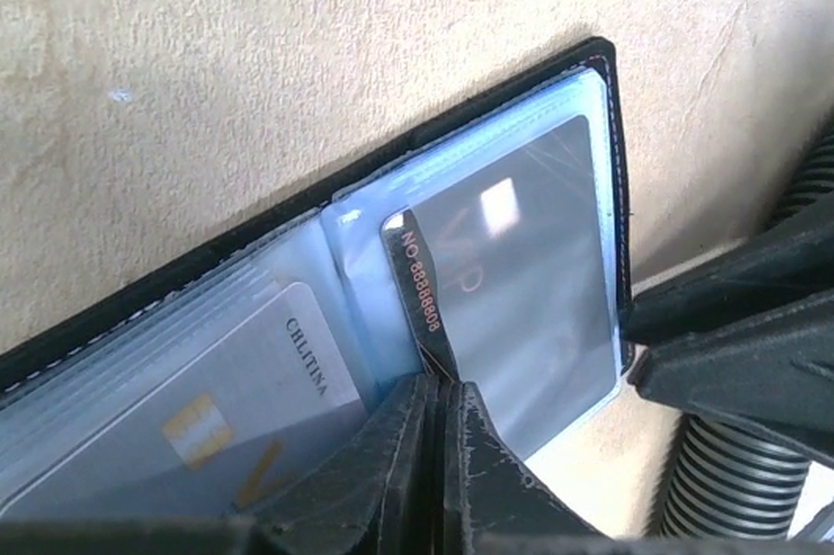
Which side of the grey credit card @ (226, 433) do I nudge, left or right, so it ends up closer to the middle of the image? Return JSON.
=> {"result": "left"}
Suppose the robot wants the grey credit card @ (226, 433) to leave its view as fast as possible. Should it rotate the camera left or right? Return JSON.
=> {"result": "right"}
